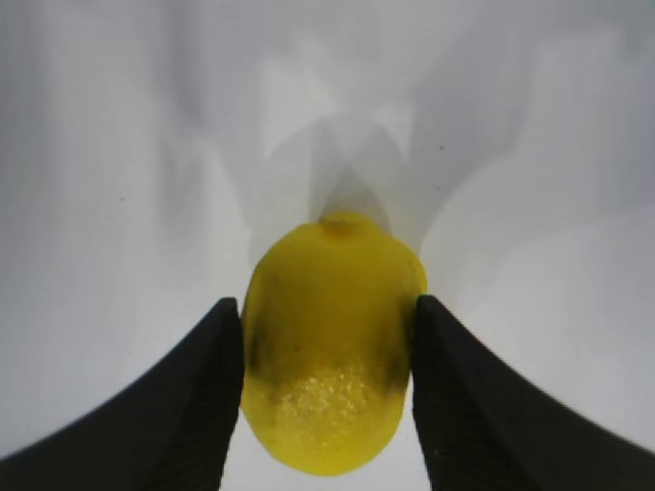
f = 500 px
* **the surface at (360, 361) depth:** 11cm
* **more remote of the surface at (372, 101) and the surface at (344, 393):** the surface at (372, 101)
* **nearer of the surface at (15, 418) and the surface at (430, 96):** the surface at (430, 96)
